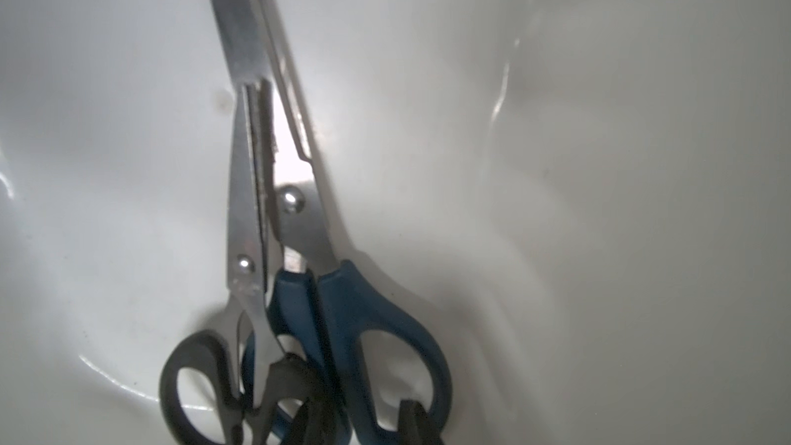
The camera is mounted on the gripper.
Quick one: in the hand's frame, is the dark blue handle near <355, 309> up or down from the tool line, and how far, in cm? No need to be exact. up by 3 cm
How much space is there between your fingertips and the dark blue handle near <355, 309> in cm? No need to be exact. 3 cm
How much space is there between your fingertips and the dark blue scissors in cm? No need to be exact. 3 cm
